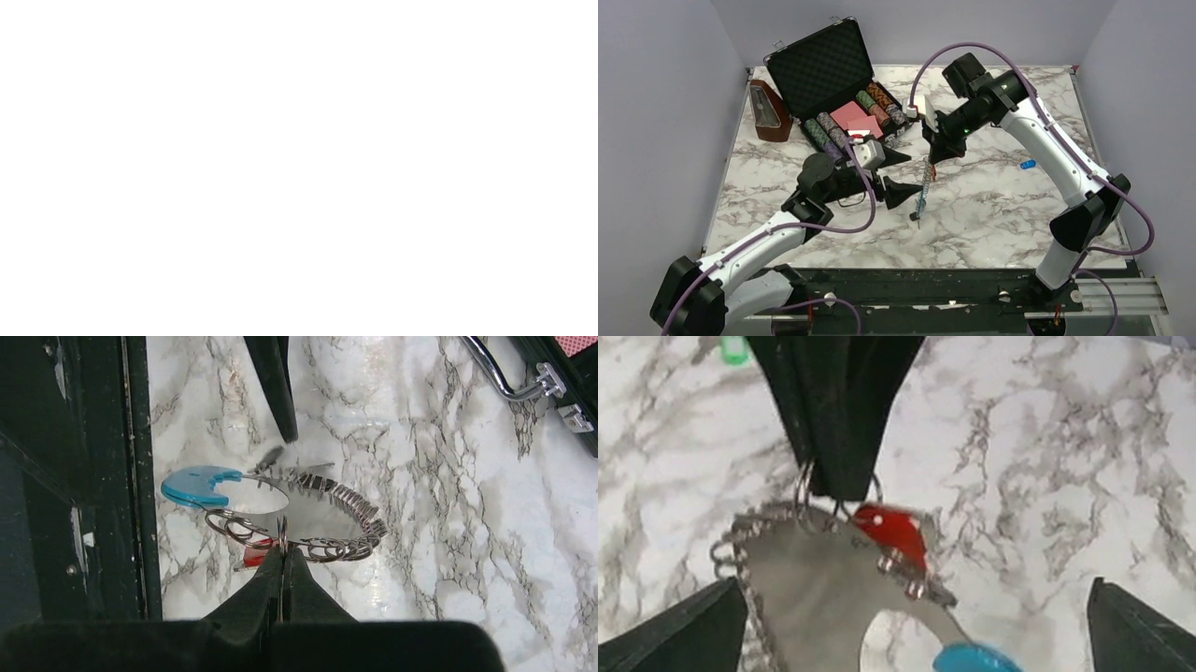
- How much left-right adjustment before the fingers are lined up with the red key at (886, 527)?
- 0.4 in left
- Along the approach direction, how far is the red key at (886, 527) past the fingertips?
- 1.5 in
